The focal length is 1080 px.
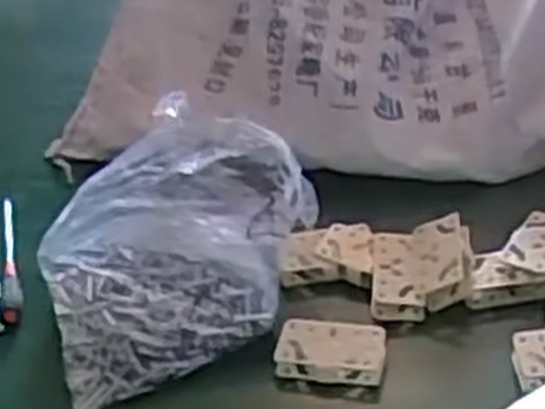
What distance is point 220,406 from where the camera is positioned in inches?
32.57

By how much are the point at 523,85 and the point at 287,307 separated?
309 mm

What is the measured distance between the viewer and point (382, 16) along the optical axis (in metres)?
1.008

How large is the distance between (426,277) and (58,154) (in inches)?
17.10

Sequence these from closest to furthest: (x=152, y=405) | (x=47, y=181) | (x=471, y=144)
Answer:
(x=152, y=405) → (x=471, y=144) → (x=47, y=181)

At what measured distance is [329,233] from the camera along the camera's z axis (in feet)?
2.962

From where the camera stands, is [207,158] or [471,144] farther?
[471,144]

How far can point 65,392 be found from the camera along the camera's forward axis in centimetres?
81.1

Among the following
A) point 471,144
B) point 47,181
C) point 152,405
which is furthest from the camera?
point 47,181

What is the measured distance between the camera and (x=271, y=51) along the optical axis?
3.282 feet

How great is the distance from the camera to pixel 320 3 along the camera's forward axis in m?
1.023

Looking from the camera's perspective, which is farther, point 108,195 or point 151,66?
point 151,66

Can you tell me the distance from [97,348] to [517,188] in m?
0.417

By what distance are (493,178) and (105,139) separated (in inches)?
15.19

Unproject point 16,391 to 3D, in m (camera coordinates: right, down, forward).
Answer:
(-0.191, 0.139, 0.819)

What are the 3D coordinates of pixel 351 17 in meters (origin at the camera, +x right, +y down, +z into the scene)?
(0.075, -0.177, 1.015)

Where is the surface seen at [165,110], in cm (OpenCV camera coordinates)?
(-9.0, -8.0, 91.1)

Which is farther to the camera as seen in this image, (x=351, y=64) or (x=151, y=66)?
(x=151, y=66)

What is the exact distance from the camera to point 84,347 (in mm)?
829

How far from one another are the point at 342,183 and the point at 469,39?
18.7 centimetres

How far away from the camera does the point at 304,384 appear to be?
809mm

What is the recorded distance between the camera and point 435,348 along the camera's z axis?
0.847 metres

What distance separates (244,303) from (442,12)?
0.386 m
